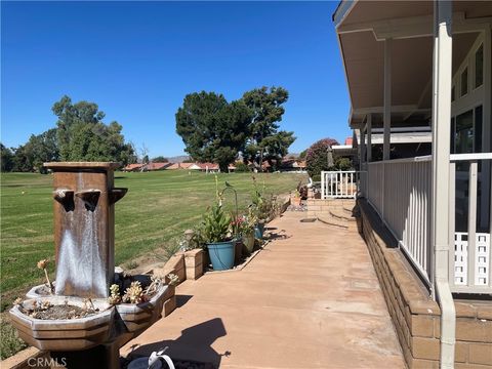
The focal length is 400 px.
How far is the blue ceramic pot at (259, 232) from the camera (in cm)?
880.1
